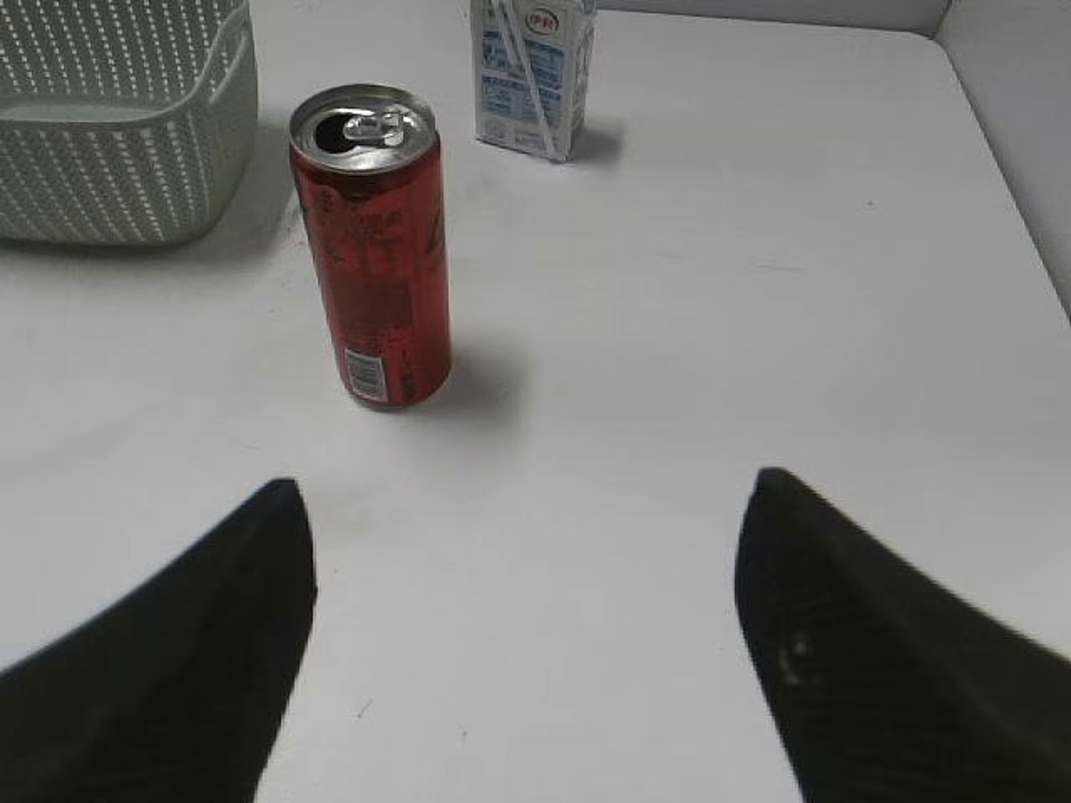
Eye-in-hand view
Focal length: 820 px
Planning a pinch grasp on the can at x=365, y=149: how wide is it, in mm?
51
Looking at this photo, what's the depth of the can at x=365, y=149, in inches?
11.3
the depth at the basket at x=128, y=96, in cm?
52.3
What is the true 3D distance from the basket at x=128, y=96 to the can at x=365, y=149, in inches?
12.7
